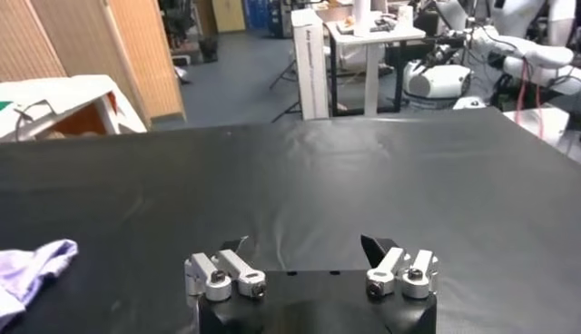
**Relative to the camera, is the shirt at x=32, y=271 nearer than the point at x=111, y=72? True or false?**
true

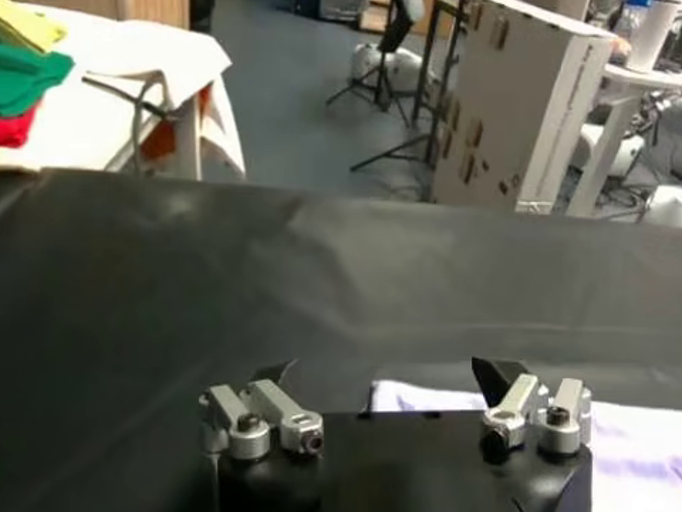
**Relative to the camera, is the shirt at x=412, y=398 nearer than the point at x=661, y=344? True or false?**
true

